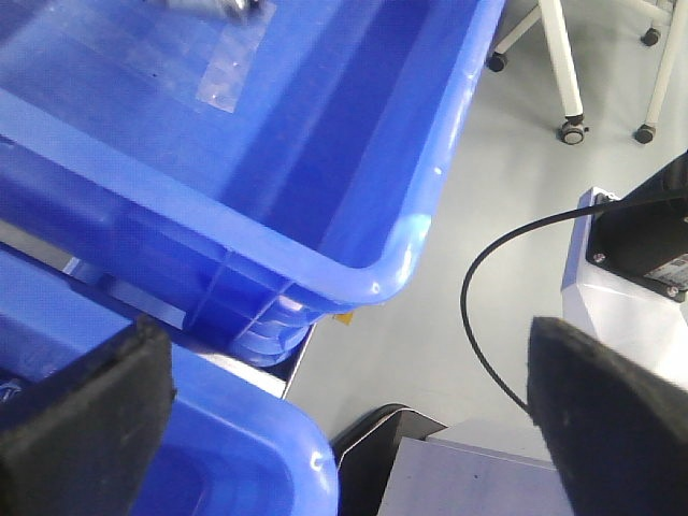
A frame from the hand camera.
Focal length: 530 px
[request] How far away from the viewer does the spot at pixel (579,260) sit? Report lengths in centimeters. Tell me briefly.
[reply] The spot at pixel (579,260) has a depth from the camera of 43.7 cm.
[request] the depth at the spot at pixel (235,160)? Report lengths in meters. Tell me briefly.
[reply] The spot at pixel (235,160) has a depth from the camera of 0.384 m.
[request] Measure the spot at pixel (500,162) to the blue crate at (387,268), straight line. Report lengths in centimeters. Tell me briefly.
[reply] Straight-line distance, the spot at pixel (500,162) to the blue crate at (387,268): 127.7 cm.
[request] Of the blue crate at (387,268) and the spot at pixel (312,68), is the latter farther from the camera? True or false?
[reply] true
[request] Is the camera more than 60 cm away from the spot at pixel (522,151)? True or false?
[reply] true
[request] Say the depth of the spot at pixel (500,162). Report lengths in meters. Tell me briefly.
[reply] The estimated depth of the spot at pixel (500,162) from the camera is 1.408 m.
